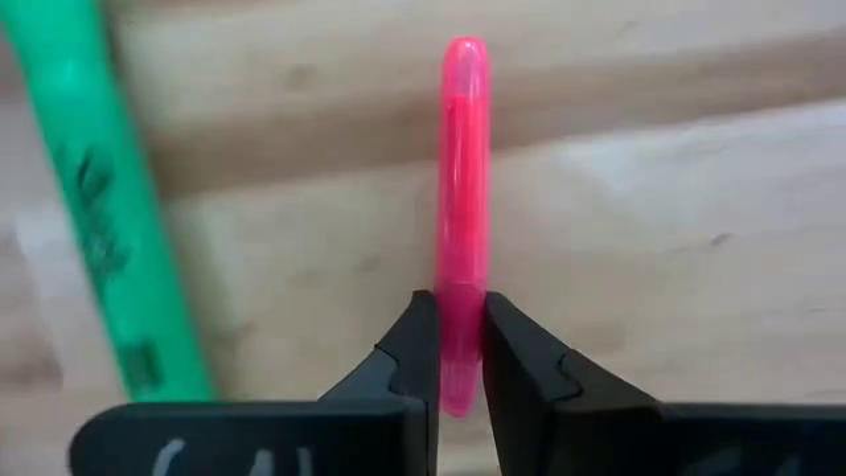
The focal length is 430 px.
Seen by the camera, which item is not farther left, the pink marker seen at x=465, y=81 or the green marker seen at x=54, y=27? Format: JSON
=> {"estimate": "the pink marker"}
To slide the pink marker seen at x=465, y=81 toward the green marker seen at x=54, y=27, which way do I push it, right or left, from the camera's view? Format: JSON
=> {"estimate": "left"}
